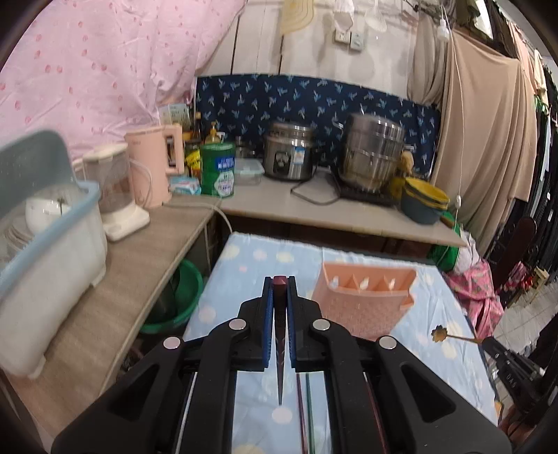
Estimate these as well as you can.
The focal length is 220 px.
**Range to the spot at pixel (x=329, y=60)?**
0.946 m

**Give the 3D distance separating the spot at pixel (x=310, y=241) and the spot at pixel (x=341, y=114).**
0.727 m

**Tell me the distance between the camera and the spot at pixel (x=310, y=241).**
0.793 m

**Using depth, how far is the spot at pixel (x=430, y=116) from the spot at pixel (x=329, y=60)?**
0.674 m

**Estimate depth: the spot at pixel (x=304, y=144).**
0.879 m

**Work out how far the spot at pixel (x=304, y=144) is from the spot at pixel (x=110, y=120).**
0.784 m

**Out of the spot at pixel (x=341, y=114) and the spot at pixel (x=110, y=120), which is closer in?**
the spot at pixel (x=110, y=120)

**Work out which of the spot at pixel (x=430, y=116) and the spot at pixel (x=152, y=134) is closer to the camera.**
the spot at pixel (x=152, y=134)

